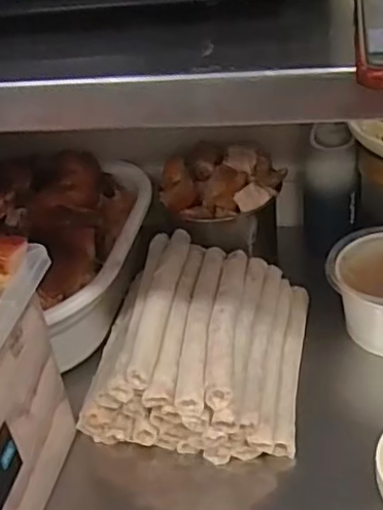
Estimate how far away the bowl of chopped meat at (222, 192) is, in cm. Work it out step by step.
Edge pixels: (159, 188), (275, 206)
Physical span ≈ 14.4 cm
Span in the image = √((275 - 159)² + (206 - 188)²) = 117 px
Focal length ≈ 650 px
Distance = focal length × physical span / span in the image = 650 × 14.4 / 117 = 80.0 cm
